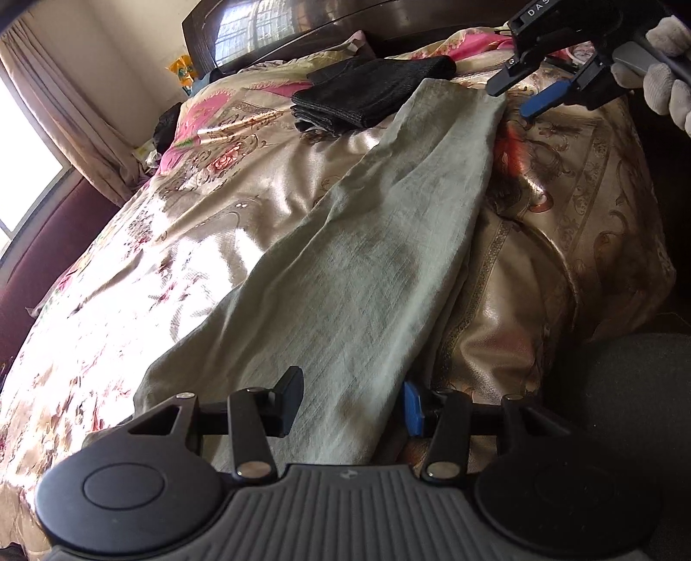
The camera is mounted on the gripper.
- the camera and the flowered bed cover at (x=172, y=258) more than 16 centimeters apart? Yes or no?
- yes
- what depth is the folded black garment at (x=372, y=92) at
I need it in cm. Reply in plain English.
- That's 40.1 centimeters.
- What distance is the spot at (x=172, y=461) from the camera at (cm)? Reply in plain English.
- The camera is 5.7 centimeters from the spot at (x=172, y=461).
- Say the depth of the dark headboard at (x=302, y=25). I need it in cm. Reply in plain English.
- 72.5 centimeters.
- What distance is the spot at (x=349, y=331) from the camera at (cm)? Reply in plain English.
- Close to 17.6 centimeters.
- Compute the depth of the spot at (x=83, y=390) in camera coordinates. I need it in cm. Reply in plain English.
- The camera is 31.1 centimeters from the spot at (x=83, y=390).
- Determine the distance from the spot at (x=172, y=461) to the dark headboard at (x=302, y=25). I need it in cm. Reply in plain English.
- Looks like 111.6 centimeters.
